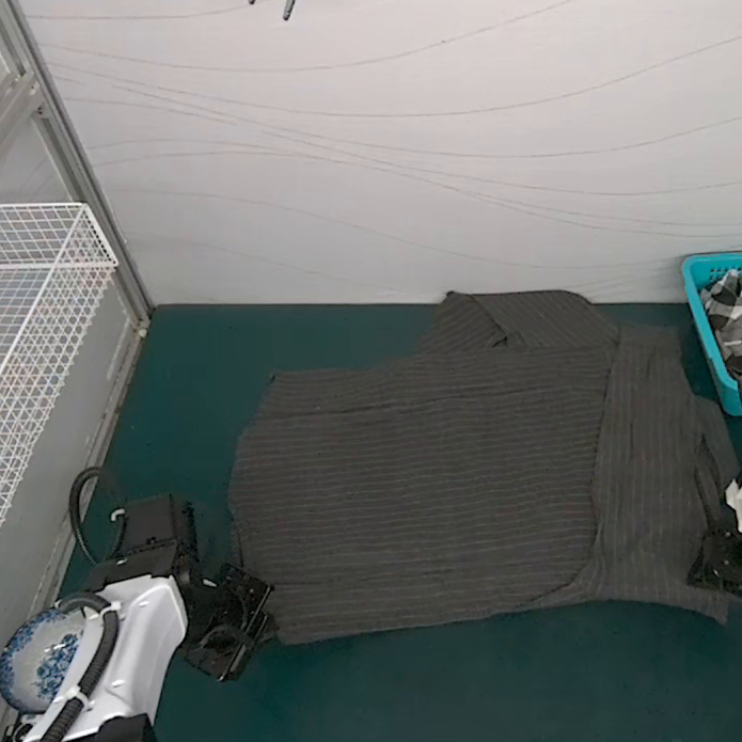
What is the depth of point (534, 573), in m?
0.951
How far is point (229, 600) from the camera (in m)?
0.756
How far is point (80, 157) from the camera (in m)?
1.051
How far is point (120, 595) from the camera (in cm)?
58.3
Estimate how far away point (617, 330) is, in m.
1.207
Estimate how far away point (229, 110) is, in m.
1.021
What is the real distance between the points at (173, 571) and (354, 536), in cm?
37.1
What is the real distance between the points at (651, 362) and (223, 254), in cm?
67.3
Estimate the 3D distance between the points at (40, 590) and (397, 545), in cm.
46.2
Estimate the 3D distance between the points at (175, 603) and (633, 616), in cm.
54.2
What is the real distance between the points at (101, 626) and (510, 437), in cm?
62.9
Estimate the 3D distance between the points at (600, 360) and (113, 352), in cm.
75.3
